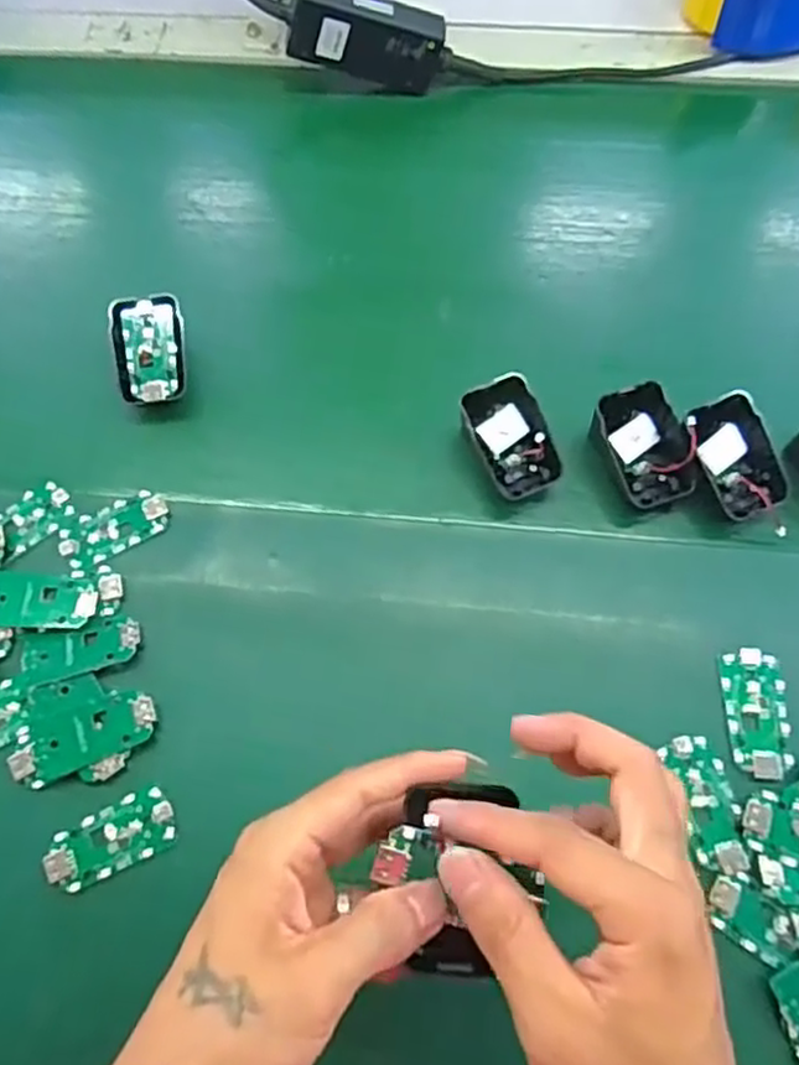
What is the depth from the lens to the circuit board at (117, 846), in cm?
39.6
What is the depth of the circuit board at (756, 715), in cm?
41.0
